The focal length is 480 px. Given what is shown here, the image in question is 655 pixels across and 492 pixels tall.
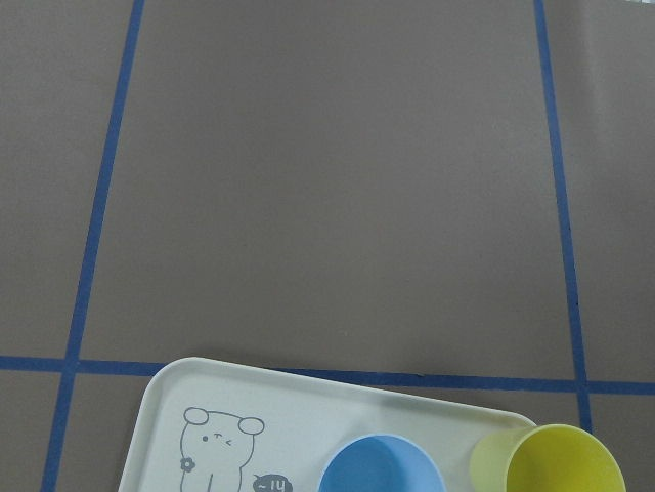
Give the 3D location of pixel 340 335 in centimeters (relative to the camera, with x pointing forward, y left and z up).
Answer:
(37.9, -1.0, -6.9)

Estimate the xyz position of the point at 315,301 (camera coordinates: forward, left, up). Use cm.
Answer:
(38.5, 1.0, -4.3)

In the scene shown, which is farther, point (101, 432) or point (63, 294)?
point (63, 294)

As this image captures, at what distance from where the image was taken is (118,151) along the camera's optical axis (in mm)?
407

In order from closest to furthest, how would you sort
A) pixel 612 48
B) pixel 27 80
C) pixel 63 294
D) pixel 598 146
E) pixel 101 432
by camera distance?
pixel 101 432 < pixel 63 294 < pixel 27 80 < pixel 598 146 < pixel 612 48

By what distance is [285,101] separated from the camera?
0.435m

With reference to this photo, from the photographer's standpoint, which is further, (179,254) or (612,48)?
(612,48)

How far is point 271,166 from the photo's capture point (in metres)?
0.415

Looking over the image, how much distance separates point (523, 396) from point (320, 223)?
0.700ft

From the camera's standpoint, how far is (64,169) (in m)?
0.399

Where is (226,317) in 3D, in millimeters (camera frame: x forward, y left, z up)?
(375, 80, -54)

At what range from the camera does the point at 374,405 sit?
1.186 ft

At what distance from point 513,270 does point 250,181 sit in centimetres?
23.7

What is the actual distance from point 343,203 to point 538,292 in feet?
0.597

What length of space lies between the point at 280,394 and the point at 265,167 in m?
0.189

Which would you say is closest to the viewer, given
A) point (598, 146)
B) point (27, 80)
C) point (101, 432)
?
point (101, 432)

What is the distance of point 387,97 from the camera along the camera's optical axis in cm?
44.5

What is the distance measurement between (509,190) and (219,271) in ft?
0.865

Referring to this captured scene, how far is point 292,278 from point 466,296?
145 millimetres

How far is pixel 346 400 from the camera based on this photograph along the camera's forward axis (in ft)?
1.186

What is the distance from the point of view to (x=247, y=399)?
35.7 cm

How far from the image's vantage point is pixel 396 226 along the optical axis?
0.409 m

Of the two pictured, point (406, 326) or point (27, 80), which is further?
point (27, 80)
